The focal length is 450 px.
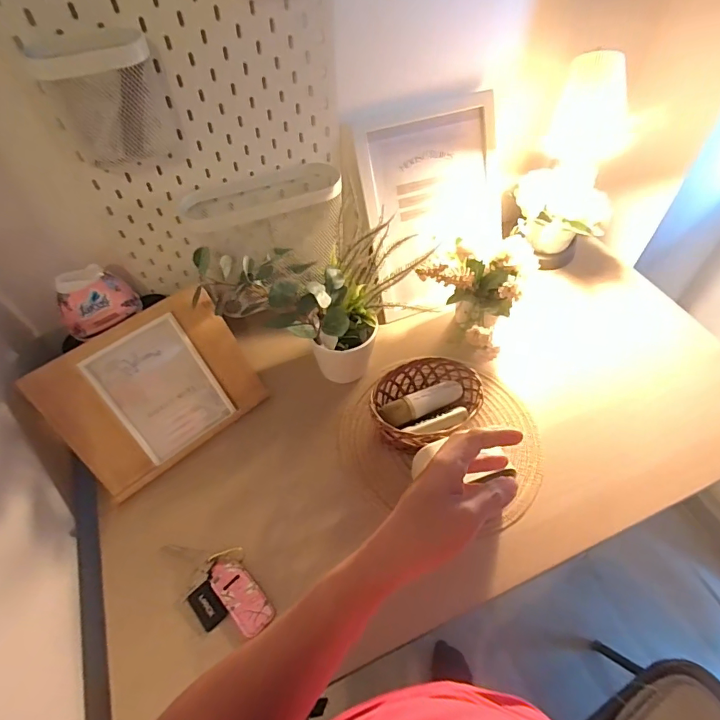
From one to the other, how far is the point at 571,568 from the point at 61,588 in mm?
1073

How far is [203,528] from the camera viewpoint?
590 mm

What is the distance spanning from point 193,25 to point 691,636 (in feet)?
4.985

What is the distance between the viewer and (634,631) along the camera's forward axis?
107.6 centimetres

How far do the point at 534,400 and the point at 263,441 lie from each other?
1.453ft

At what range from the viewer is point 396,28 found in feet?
1.934

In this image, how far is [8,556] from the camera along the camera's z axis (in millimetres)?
472

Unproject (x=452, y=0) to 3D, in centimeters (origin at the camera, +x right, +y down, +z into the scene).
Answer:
(12.4, -48.2, 59.8)

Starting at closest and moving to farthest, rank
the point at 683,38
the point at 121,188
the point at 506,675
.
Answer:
the point at 121,188 → the point at 683,38 → the point at 506,675

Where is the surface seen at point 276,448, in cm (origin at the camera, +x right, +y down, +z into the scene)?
(-12.1, 12.9, 65.5)

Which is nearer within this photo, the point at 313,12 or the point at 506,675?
the point at 313,12

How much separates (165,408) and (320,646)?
1.393 feet

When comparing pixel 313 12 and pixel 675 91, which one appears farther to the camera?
pixel 675 91

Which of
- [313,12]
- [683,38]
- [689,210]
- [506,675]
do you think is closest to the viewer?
[313,12]

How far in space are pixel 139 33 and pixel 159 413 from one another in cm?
44.7

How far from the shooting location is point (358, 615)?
12.26 inches

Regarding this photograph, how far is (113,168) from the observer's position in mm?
540

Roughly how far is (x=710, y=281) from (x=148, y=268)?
3.843 feet

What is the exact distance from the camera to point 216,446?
65.8 cm

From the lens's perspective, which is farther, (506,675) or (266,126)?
(506,675)

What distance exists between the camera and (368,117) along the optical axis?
2.082ft

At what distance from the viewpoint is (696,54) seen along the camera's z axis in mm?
660

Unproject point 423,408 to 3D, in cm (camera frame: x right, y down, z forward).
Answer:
(8.9, 6.8, 63.9)
